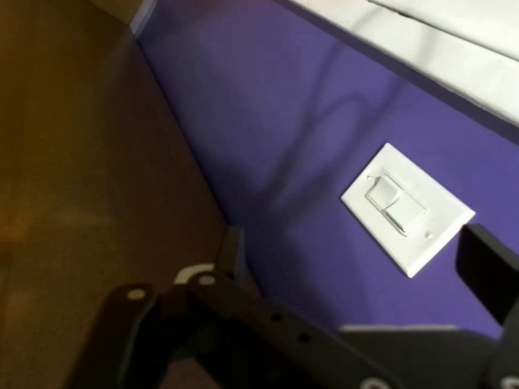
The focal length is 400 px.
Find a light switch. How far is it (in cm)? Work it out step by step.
Location: (396, 204)
Edge pixels: (383, 214), (406, 191)
Apparent size = √((406 − 383)² + (214 − 191)²) = 33 px
Physical size ≈ 3.1 cm
Distance from the camera = focal length × physical size / apparent size = 400 × 3.1 / 33 = 37.6 cm
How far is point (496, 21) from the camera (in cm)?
36.7
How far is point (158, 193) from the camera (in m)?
0.529
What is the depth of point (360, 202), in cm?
41.7
